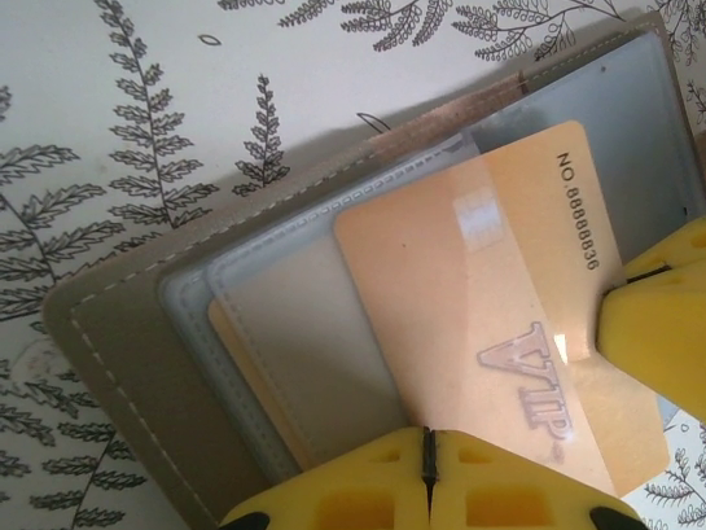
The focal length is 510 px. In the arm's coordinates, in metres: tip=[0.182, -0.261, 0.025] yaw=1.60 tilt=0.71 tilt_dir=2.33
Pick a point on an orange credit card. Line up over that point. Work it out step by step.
Orange credit card: pixel (454, 283)
Going straight down, the gripper lands at: (394, 436)
Offset right in the image ≈ 0.005 m
Offset up in the image ≈ 0.032 m
Image right, in the arm's axes = (cos(yaw), sin(yaw)) = (cos(1.60), sin(1.60)) = (-0.029, 1.000)
Image up, in the arm's axes = (-sin(yaw), cos(yaw)) = (-1.000, -0.029)
Move = offset right × image right + offset up × image up = 0.005 × (-0.029, 1.000) + 0.032 × (-1.000, -0.029) = (-0.032, 0.004) m
Goal = tip + move = (0.182, -0.261) + (-0.032, 0.004) = (0.150, -0.257) m
Length of the move = √((-0.032)² + 0.004²) = 0.032 m
Lined up before moving (within 0.02 m)? 0.032 ≥ 0.02, so no
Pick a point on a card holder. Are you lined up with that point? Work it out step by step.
Card holder: pixel (117, 347)
Going straight down, the gripper lands at: (394, 436)
Offset right in the image ≈ -0.049 m
Offset up in the image ≈ 0.023 m
Image right, in the arm's axes = (cos(yaw), sin(yaw)) = (cos(1.60), sin(1.60)) = (-0.029, 1.000)
Image up, in the arm's axes = (-sin(yaw), cos(yaw)) = (-1.000, -0.029)
Move = offset right × image right + offset up × image up = -0.049 × (-0.029, 1.000) + 0.023 × (-1.000, -0.029) = (-0.022, -0.050) m
Goal = tip + move = (0.182, -0.261) + (-0.022, -0.050) = (0.160, -0.311) m
Length of the move = √((-0.022)² + (-0.050)²) = 0.055 m
Lined up (within 0.02 m)? 0.055 ≥ 0.02, so no
